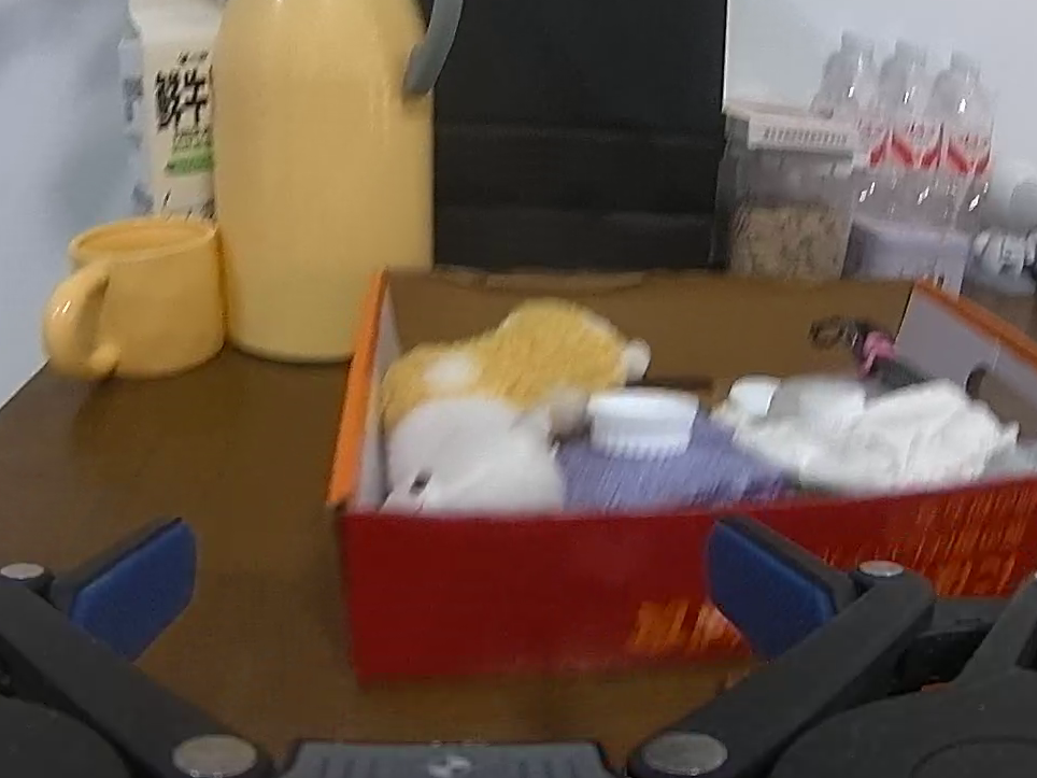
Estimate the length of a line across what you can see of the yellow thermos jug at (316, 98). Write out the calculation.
Physical size ≈ 13.2 cm
Edge pixels: (212, 86), (430, 113)
Size in pixels = √((430 − 212)² + (113 − 86)²) = 220 px
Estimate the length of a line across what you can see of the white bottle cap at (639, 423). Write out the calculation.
Physical size ≈ 3.9 cm
Edge pixels: (591, 423), (693, 423)
Size in pixels = 693 − 591 = 102 px
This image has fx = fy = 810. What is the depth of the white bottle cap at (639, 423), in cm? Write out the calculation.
Depth = focal length × physical size ÷ size in pixels = 810 × 3.9 ÷ 102 = 31.0 cm
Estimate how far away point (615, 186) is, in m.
0.597
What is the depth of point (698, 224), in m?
0.603
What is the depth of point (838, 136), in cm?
54.0
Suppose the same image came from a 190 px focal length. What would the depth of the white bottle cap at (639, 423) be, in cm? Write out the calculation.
Depth = focal length × physical size ÷ size in pixels = 190 × 3.9 ÷ 102 = 7.3 cm
